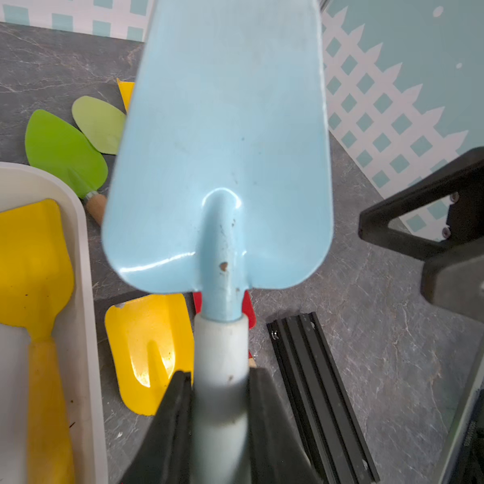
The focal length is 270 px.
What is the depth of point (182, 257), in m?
0.080
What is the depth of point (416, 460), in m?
0.299
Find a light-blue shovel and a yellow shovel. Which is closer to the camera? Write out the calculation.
Light-blue shovel: pixel (219, 147), depth ~ 7.8 cm
Yellow shovel: pixel (21, 260), depth ~ 21.6 cm
Compare the depths: 7.8 < 21.6
Answer: light-blue shovel
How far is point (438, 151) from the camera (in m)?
0.553
